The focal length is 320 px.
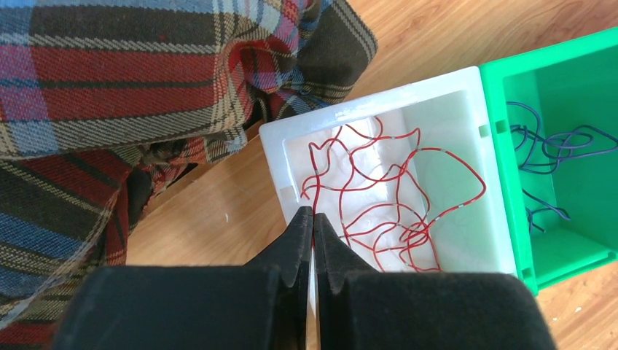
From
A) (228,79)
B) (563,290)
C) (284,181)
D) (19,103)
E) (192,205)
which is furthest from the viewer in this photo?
(563,290)

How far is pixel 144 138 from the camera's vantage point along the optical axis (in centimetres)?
9.0

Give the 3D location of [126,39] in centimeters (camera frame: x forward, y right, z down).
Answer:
(7.9, -4.8, -3.5)

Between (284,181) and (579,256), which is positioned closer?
(284,181)

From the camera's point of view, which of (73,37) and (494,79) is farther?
(494,79)

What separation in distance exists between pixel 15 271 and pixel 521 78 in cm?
32.0

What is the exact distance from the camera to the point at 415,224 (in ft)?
0.818

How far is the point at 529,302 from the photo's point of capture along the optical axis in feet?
0.108

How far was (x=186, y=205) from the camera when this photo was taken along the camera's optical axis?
22.3 cm

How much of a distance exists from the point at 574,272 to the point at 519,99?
141 mm

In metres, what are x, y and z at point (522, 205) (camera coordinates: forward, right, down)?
(0.178, 0.118, 0.015)

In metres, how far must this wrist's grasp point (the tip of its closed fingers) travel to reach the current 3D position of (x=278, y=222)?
0.091

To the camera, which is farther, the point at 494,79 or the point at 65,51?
the point at 494,79

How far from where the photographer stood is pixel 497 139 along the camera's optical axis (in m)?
0.171

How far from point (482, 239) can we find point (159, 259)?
215 mm

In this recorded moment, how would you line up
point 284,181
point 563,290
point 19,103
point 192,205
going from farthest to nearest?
point 563,290
point 192,205
point 284,181
point 19,103

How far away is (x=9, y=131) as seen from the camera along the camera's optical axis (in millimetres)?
71

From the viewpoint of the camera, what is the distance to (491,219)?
177 mm

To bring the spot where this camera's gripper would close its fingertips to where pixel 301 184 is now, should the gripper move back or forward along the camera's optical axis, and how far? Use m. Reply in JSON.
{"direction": "forward", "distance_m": 0.080}

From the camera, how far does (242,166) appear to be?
226mm

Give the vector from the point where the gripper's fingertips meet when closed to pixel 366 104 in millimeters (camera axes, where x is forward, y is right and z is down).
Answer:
(9, 27, -55)

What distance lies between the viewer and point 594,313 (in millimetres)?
301

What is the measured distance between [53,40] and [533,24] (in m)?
0.314

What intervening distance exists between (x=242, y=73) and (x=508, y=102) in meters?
0.203

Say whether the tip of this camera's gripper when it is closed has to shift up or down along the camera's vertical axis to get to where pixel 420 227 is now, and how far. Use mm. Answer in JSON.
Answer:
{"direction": "down", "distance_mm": 20}

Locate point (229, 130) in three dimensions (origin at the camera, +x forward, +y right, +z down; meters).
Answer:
(0.131, -0.035, -0.020)
